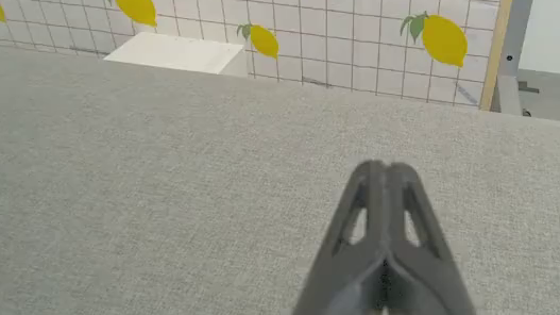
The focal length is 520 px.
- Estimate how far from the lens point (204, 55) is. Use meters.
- 0.997m
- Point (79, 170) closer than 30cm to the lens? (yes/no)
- no
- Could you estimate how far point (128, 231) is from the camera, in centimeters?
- 30.8cm
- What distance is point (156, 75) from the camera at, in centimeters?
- 47.5cm
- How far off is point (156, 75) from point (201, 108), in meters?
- 0.080m
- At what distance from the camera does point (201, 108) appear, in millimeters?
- 419mm
